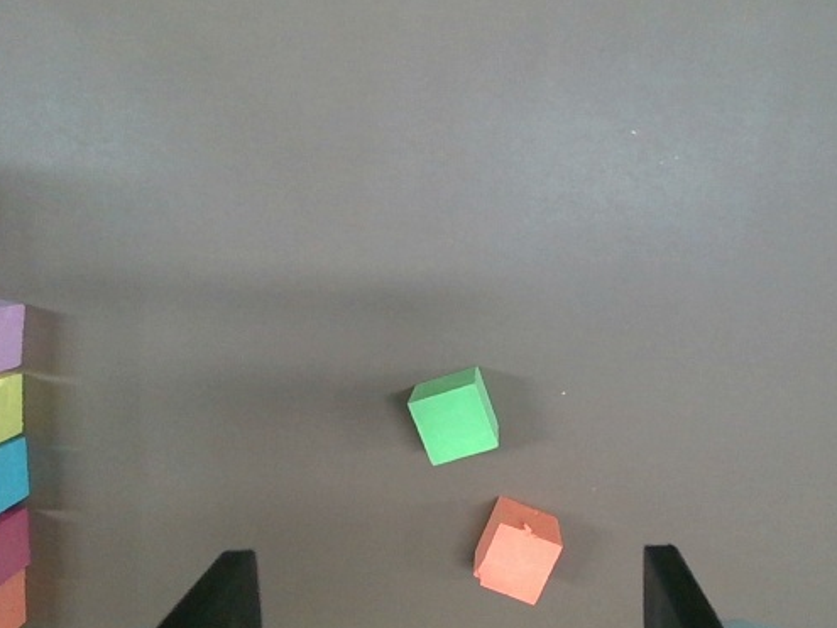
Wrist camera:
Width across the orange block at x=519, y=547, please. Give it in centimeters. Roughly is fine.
about 7 centimeters
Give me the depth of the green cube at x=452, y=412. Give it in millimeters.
about 548 millimeters
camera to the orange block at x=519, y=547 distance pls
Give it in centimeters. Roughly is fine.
about 57 centimeters
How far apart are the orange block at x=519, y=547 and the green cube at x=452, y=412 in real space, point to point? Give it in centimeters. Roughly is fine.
about 13 centimeters
